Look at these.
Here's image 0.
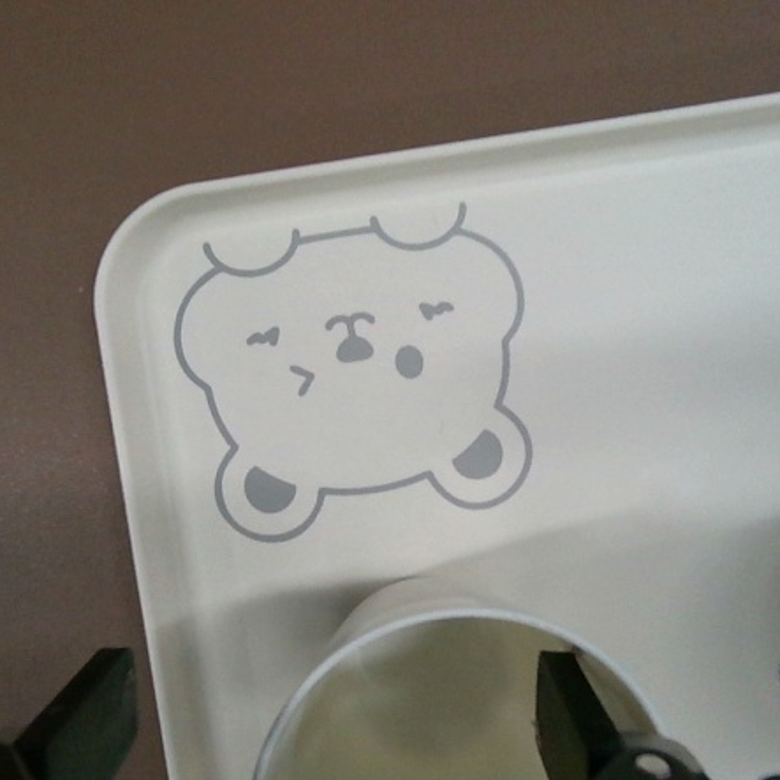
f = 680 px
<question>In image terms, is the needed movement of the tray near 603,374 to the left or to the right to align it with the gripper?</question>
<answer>Left.</answer>
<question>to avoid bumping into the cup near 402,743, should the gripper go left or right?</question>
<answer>Left.</answer>
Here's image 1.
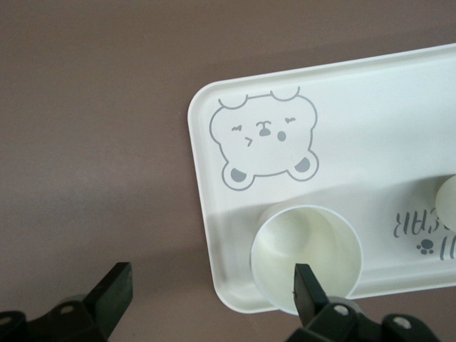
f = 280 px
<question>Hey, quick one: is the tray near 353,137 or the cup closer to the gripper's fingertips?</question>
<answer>The tray.</answer>
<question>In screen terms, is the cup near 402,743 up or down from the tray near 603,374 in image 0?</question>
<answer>Down.</answer>
